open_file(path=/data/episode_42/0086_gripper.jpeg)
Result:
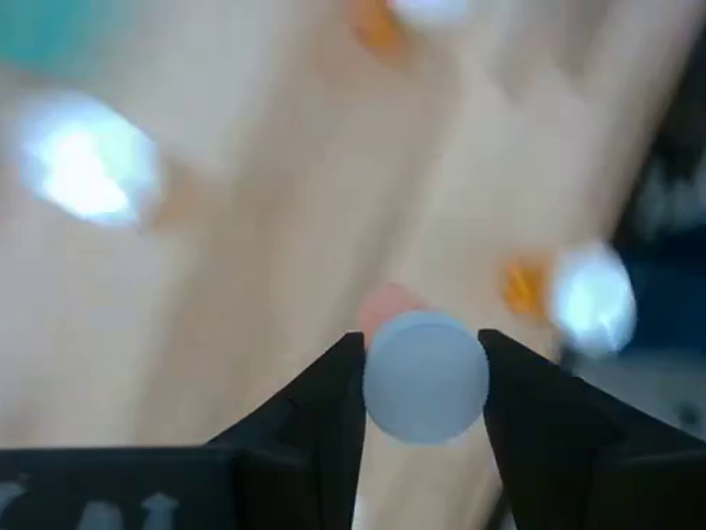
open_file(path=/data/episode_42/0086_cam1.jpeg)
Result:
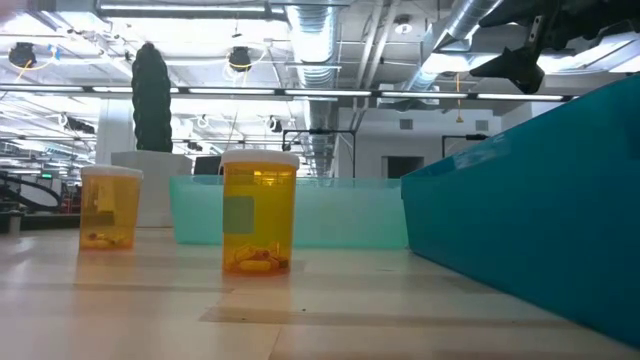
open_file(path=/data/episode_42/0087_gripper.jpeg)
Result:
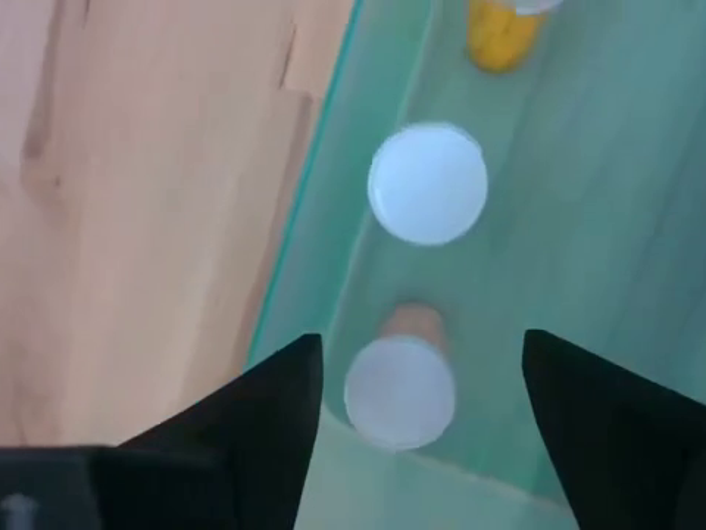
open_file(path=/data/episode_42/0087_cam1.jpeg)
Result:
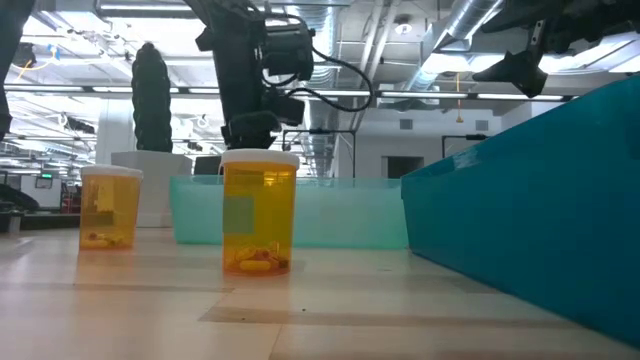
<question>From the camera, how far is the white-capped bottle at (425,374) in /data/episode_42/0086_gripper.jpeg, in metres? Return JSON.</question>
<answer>{"answer_m": 0.091}</answer>
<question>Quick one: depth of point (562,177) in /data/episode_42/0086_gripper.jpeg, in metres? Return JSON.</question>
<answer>{"answer_m": 0.305}</answer>
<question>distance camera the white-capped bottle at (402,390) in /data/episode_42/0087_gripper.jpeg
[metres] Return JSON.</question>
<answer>{"answer_m": 0.109}</answer>
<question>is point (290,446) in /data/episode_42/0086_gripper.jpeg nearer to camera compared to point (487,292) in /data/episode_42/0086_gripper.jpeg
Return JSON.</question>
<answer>{"answer": true}</answer>
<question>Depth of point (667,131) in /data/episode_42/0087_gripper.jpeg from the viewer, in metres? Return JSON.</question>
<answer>{"answer_m": 0.150}</answer>
